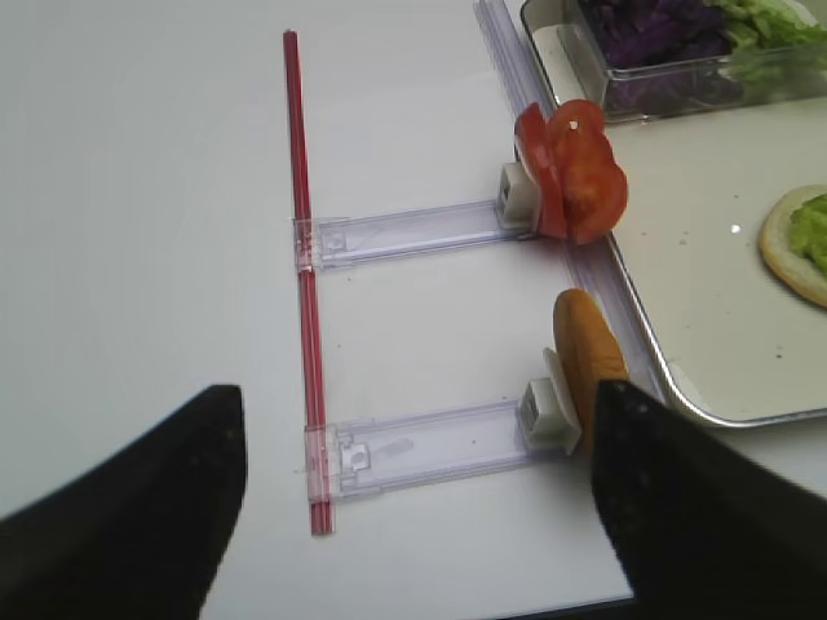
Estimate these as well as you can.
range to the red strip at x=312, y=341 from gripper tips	24 cm.
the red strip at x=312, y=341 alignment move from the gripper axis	Left: 6 cm; down: 9 cm.
